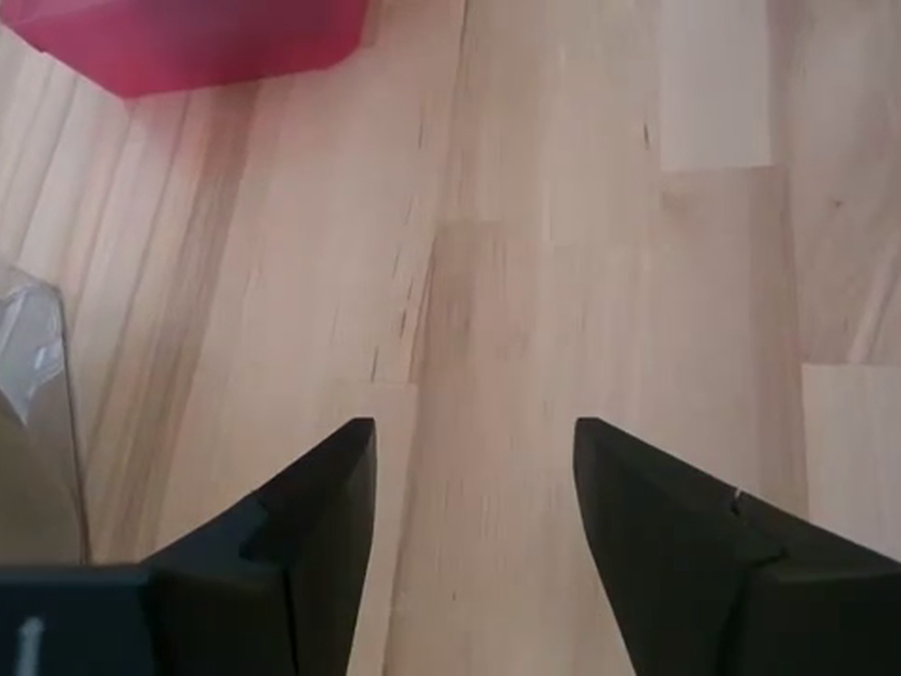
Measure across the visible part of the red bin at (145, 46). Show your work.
True size ~ 17.3 cm
Edge pixels: (40, 48), (353, 48)
Apparent size = 353 - 40 = 313 px
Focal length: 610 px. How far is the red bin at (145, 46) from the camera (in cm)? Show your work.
Distance from the camera = focal length * true size / apparent size = 610 * 17.3 / 313 = 33.7 cm
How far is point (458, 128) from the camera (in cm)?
28.8
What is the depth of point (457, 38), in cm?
30.6
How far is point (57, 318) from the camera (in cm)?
32.6
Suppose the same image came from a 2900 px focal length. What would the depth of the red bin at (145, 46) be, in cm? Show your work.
Distance from the camera = focal length * true size / apparent size = 2900 * 17.3 / 313 = 160.3 cm
